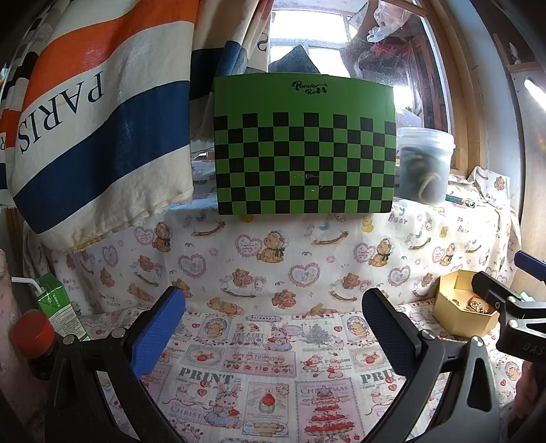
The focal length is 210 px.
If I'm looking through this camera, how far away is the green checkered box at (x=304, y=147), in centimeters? about 17.1 centimeters
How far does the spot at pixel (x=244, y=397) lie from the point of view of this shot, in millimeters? about 136 millimeters
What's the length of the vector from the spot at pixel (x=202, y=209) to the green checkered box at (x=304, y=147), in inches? about 4.9 inches
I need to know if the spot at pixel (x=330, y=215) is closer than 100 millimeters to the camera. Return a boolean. false
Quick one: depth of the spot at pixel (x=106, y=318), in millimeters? about 232 millimeters
